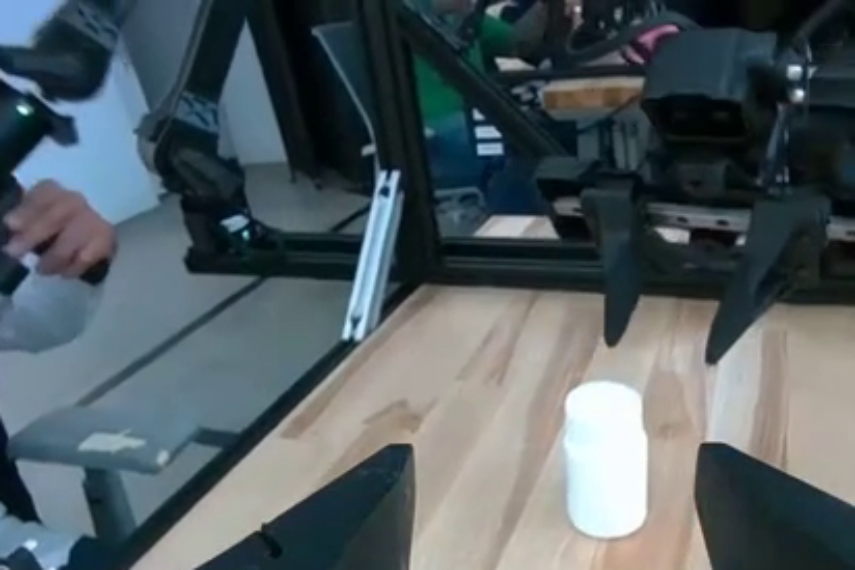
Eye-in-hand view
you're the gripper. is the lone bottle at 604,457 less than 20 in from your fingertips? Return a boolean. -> true
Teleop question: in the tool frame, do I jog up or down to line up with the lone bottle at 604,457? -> down
